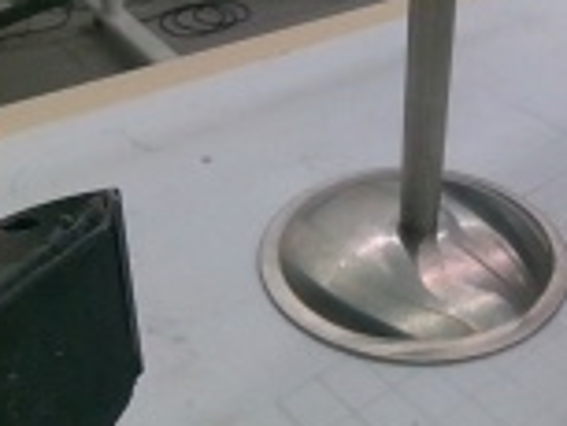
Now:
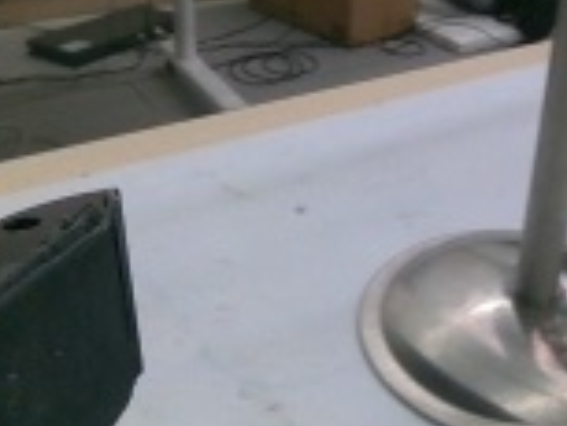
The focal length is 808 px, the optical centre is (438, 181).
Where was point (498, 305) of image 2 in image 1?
[388, 234]
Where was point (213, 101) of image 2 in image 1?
[144, 56]
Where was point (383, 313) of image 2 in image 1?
[281, 248]
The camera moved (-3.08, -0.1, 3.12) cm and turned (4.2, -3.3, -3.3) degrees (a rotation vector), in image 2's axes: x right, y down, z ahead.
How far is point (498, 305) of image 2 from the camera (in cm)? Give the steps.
Same point in image 1: (388, 234)
Lens distortion: small
Without the rotation = (388, 234) rotated by (-4.2, 3.3, 3.3) degrees = (430, 292)
Shift in x = 430 - 498 = -68 px
Pixels from centre = 430 - 438 = -8 px
Depth = (focal length * move right - pixels from centre * move ahead) / shift = (808 * (-3.08) - (-8) * 3.12) / (-68) = (-2488.64 - (-24.96)) / (-68) = -2463.68 / (-68) = 36.2 cm
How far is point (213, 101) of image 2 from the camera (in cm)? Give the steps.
Same point in image 1: (144, 56)
Lens distortion: small
Without the rotation = (144, 56) rotated by (-4.2, 3.3, 3.3) degrees = (204, 103)
Shift in x = 204 - 213 = -9 px, too small to triangulate
Depth: about 193.9 cm
